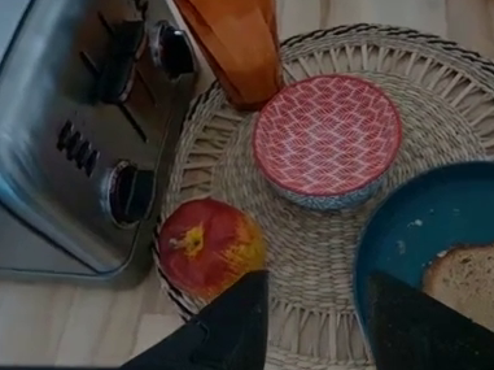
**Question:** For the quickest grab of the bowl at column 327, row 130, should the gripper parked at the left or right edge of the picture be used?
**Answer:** right

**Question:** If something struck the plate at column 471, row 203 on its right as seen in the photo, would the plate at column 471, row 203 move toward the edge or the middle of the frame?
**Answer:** the middle

